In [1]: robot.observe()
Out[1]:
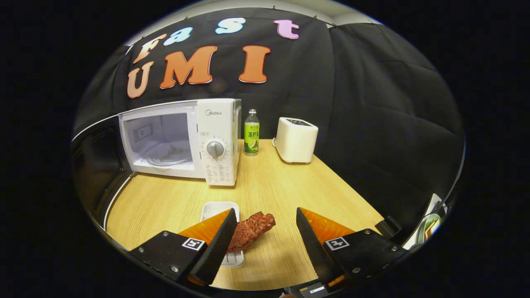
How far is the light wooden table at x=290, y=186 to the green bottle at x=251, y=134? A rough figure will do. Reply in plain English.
The light wooden table at x=290, y=186 and the green bottle at x=251, y=134 are 27 cm apart.
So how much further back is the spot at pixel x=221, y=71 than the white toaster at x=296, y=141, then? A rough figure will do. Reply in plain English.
Along the optical axis, the spot at pixel x=221, y=71 is offset behind the white toaster at x=296, y=141 by 16 cm.
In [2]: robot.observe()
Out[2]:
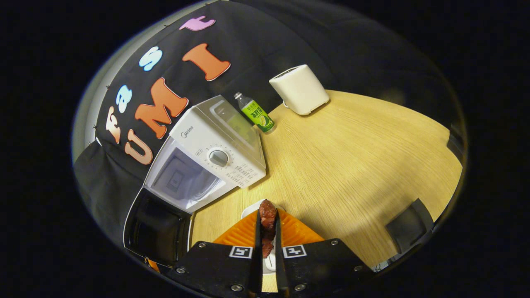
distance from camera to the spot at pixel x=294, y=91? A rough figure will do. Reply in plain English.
Along the camera's viewing axis, the spot at pixel x=294, y=91 is 33 cm out.
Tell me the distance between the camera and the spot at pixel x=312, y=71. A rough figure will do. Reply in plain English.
In this image, the depth of the spot at pixel x=312, y=71 is roughly 60 cm.
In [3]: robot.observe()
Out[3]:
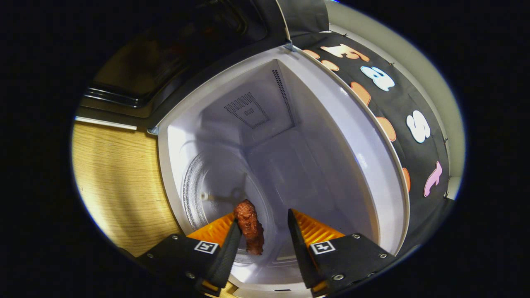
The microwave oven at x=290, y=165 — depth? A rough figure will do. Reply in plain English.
The depth of the microwave oven at x=290, y=165 is 32 cm.
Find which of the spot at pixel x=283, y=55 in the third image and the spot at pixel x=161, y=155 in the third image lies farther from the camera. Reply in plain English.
Seen from the camera, of the spot at pixel x=283, y=55 in the third image and the spot at pixel x=161, y=155 in the third image the further one is the spot at pixel x=161, y=155 in the third image.
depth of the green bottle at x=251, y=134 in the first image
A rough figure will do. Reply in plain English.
The green bottle at x=251, y=134 in the first image appears at a camera distance of 52 cm.
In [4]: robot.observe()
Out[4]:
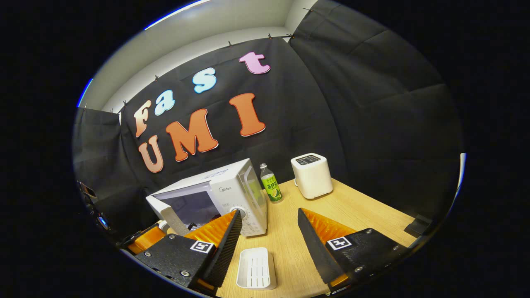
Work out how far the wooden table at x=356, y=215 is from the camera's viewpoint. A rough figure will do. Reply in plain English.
In this image, the depth of the wooden table at x=356, y=215 is roughly 28 cm.
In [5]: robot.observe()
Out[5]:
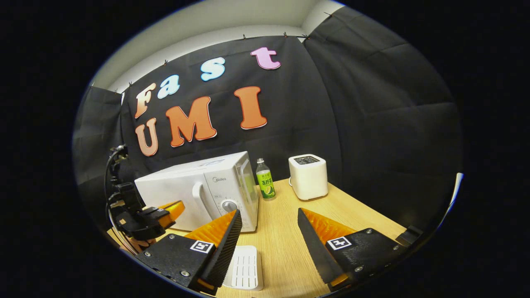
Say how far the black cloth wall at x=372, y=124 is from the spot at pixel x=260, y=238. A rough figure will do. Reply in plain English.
The vector from the black cloth wall at x=372, y=124 to the spot at pixel x=260, y=238 has a length of 79 cm.
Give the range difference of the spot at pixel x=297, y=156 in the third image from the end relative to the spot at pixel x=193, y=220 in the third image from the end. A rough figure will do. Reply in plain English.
Subtracting the depth of the spot at pixel x=193, y=220 in the third image from the end from that of the spot at pixel x=297, y=156 in the third image from the end gives 21 cm.
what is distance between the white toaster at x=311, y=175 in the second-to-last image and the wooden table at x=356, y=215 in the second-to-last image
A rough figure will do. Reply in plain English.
A straight line from the white toaster at x=311, y=175 in the second-to-last image to the wooden table at x=356, y=215 in the second-to-last image would be 23 cm long.
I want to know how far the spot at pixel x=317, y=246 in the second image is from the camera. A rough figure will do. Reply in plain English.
The z-distance from the camera to the spot at pixel x=317, y=246 in the second image is 6 cm.
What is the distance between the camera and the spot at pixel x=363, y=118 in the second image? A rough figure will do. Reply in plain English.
The depth at the spot at pixel x=363, y=118 in the second image is 24 cm.
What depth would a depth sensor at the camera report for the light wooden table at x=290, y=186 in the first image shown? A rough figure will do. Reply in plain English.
Seen from the camera, the light wooden table at x=290, y=186 in the first image shown lies at a depth of 36 cm.
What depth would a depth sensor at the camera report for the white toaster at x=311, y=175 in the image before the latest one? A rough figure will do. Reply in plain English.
The white toaster at x=311, y=175 in the image before the latest one lies at roughly 45 cm from the camera.
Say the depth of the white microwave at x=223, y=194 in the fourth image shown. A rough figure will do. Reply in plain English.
Seen from the camera, the white microwave at x=223, y=194 in the fourth image shown lies at a depth of 31 cm.
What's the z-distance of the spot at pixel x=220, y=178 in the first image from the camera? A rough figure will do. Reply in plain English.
The distance from the camera to the spot at pixel x=220, y=178 in the first image is 31 cm.
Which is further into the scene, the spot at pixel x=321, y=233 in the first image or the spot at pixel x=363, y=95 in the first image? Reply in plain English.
Between the spot at pixel x=321, y=233 in the first image and the spot at pixel x=363, y=95 in the first image, the greater distance from the camera belongs to the spot at pixel x=363, y=95 in the first image.
